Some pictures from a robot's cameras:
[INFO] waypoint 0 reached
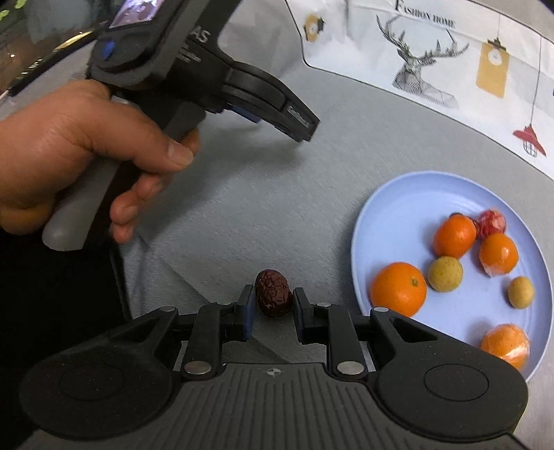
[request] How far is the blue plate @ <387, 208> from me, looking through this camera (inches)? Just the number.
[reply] 8
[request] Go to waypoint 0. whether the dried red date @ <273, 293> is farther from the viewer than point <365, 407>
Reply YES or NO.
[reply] YES
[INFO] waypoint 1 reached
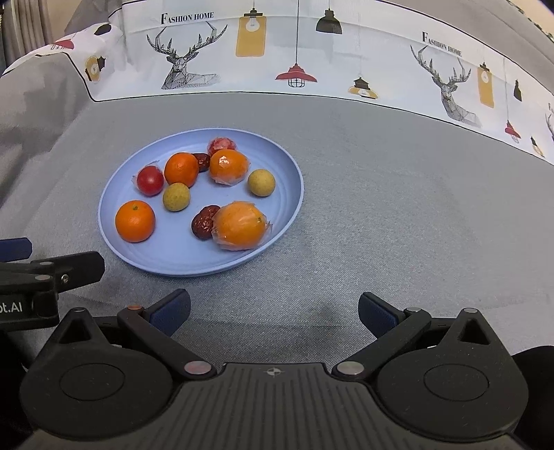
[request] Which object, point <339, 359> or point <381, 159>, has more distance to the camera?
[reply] point <381, 159>
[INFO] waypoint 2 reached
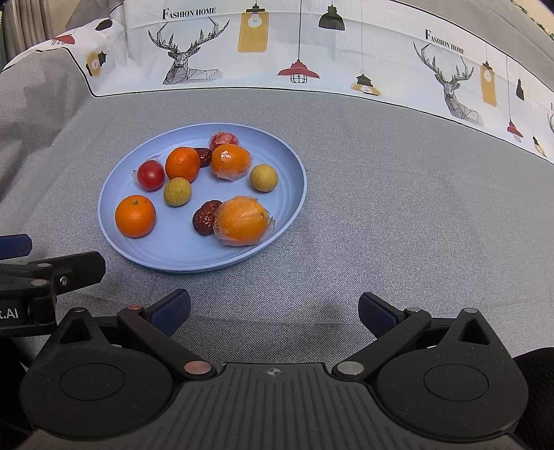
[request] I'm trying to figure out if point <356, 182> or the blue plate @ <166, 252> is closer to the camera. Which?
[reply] blue plate @ <166, 252>
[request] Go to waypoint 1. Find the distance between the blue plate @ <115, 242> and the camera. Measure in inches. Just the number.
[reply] 7
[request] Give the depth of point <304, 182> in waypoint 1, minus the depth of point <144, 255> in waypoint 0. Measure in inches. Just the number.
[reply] 3
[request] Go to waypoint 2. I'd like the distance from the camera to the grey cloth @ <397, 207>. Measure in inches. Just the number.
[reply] 10
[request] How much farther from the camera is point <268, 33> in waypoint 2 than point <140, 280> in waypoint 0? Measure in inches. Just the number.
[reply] 10
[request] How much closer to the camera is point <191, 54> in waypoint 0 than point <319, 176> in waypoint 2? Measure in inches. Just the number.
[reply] 7
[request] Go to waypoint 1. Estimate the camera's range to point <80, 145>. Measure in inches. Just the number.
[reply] 12
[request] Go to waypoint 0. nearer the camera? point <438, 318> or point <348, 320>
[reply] point <348, 320>
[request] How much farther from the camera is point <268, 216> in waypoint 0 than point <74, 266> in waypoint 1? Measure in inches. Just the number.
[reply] 4
